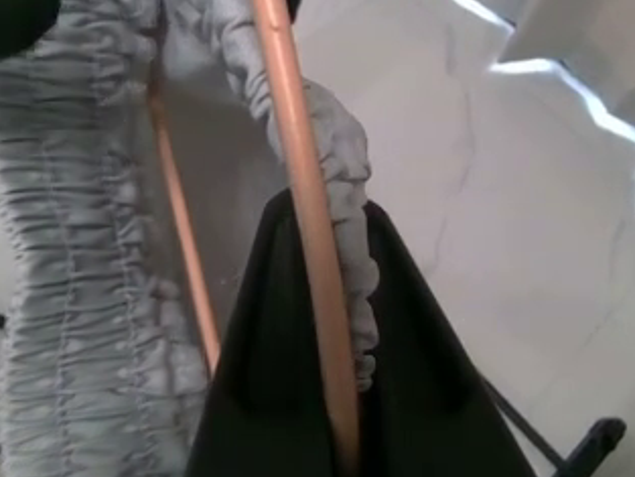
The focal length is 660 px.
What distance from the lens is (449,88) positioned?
138.3cm

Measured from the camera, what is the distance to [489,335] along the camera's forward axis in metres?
1.181

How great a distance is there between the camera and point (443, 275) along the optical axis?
1.215 meters

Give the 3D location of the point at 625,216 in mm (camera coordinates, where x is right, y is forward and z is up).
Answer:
(598, 1324, 44)

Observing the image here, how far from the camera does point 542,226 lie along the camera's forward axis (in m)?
1.288

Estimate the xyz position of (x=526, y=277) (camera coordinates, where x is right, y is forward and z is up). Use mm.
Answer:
(381, 1239, -70)

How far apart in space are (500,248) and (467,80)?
0.380m

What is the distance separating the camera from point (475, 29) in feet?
4.769

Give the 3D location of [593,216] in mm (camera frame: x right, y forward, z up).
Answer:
(532, 1313, 44)

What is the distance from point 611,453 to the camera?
1134mm

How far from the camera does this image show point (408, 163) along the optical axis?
1.298 meters

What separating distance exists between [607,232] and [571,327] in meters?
0.219

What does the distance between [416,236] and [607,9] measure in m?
0.565

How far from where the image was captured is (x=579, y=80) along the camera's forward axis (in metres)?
1.415

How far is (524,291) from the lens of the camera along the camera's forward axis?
1.227 m
